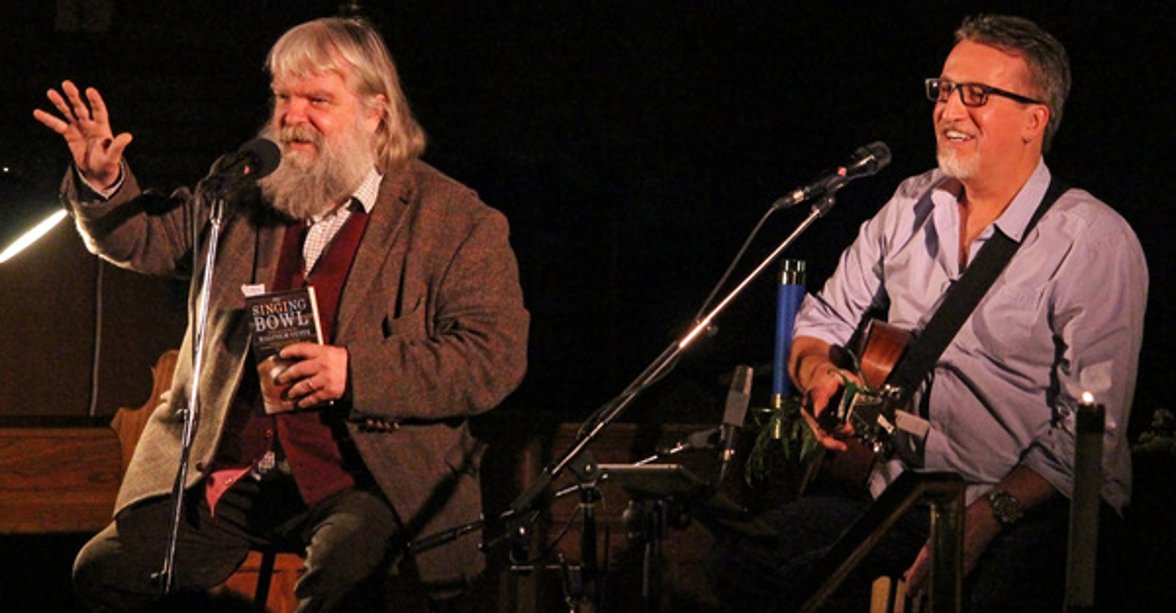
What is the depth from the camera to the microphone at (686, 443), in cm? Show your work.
Edge pixels: (658, 451), (720, 437)
Real span parallel to the image plane: about 15.0 cm
Apparent span = sqrt((720 - 658)^2 + (451 - 437)^2) = 64 px
Focal length: about 2950 px
Depth = focal length * real span / apparent span = 2950 * 15.0 / 64 = 691.4 cm
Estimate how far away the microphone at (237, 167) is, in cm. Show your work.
Edge pixels: (204, 188), (279, 145)
Real span parallel to the image plane: about 21.2 cm
Apparent span = sqrt((279 - 204)^2 + (188 - 145)^2) = 86 px
Depth = focal length * real span / apparent span = 2950 * 21.2 / 86 = 727.2 cm
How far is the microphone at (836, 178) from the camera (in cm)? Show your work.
Edge pixels: (771, 209), (891, 149)
Real span parallel to the image plane: about 33.7 cm
Apparent span = sqrt((891 - 771)^2 + (209 - 149)^2) = 134 px
Depth = focal length * real span / apparent span = 2950 * 33.7 / 134 = 741.9 cm
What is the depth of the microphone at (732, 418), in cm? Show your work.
Edge pixels: (745, 364), (719, 486)
Real span parallel to the image plane: about 29.1 cm
Apparent span = sqrt((745 - 719)^2 + (486 - 364)^2) = 125 px
Depth = focal length * real span / apparent span = 2950 * 29.1 / 125 = 686.8 cm
